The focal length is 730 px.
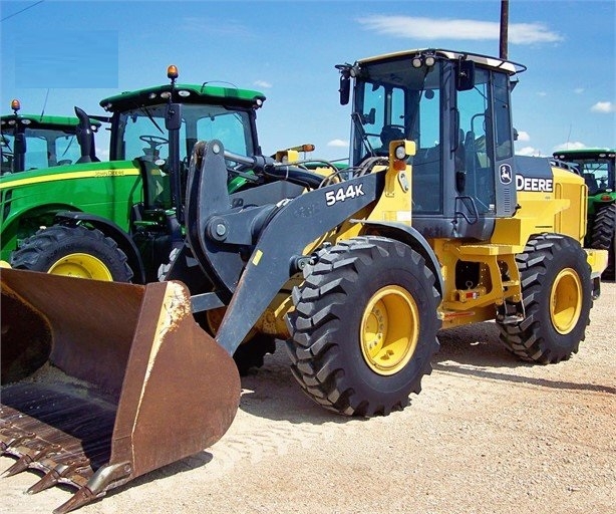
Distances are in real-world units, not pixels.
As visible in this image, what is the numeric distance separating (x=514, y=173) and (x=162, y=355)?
401cm

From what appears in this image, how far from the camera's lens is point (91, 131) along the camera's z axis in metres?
8.24

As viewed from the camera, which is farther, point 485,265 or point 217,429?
point 485,265

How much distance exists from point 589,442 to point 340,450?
1.54 meters

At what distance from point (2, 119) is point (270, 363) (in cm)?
628

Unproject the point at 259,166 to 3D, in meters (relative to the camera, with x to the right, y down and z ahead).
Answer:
(-0.35, -0.66, 5.32)

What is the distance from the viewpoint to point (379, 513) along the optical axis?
136 inches

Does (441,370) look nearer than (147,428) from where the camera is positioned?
No

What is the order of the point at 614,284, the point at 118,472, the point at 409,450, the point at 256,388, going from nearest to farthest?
the point at 118,472, the point at 409,450, the point at 256,388, the point at 614,284

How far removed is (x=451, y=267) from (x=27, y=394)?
3.53m

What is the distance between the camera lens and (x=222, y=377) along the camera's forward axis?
3.94 m

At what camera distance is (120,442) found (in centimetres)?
349

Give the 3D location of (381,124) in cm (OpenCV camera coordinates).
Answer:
(64, -115, 638)

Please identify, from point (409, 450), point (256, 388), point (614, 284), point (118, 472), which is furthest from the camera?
point (614, 284)

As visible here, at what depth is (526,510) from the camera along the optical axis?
351 centimetres

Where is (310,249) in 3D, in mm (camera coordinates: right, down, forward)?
(18, -53, 5137)

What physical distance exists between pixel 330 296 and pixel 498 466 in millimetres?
1370

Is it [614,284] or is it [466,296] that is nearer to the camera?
[466,296]

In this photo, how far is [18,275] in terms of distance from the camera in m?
4.96

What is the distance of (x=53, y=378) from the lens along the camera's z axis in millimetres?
5031

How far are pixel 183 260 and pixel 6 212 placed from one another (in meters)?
2.80

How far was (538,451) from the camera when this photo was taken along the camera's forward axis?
4297 millimetres

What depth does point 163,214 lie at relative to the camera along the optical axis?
7824mm
